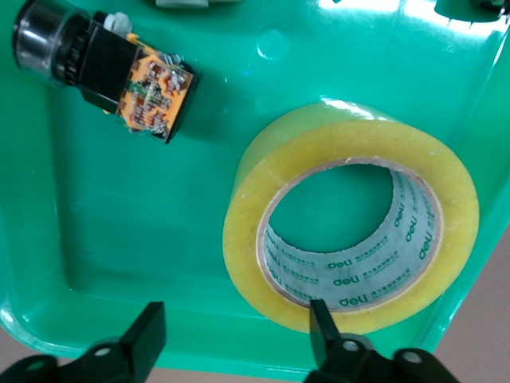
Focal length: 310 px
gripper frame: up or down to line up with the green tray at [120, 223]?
Up
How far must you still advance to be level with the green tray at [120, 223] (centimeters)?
2.3 cm
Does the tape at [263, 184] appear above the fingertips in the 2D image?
Yes
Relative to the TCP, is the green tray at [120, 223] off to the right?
No
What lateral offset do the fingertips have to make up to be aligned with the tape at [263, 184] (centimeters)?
Right 1.3 cm
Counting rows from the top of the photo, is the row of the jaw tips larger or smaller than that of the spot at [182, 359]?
Smaller
